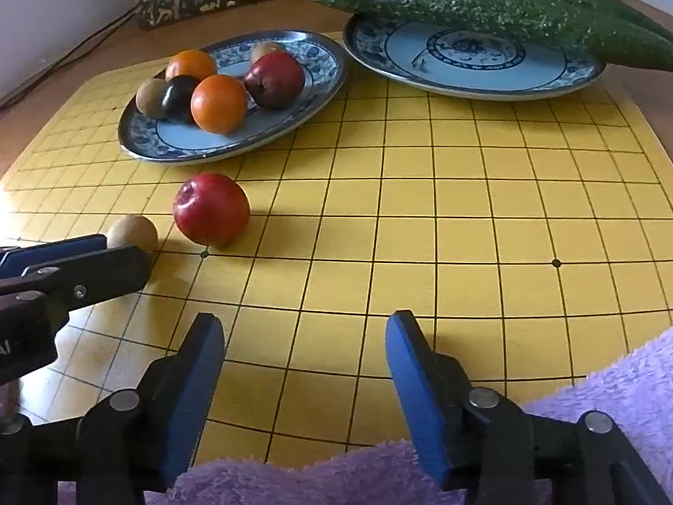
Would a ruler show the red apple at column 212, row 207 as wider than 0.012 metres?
Yes.
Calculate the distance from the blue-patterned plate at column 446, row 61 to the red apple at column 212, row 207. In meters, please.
0.170 metres.
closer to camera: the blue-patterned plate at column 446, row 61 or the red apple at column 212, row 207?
The red apple.
